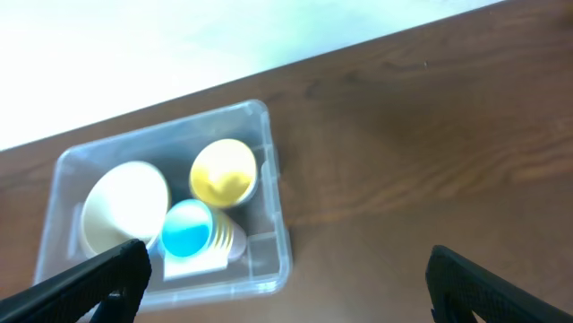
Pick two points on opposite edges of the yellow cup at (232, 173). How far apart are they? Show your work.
Real span ≈ 11.7 cm
Edge pixels: (190, 173), (256, 173)
Apparent span = 256 - 190 = 66 px
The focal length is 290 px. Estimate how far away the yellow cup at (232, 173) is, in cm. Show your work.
Distance from the camera = focal length × real span / apparent span = 290 × 11.7 / 66 = 51.4 cm
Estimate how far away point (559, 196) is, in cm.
42.9
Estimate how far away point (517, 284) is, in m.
0.402
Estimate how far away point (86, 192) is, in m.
0.523
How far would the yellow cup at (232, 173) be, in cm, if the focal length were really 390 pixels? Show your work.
Distance from the camera = focal length × real span / apparent span = 390 × 11.7 / 66 = 69.1 cm
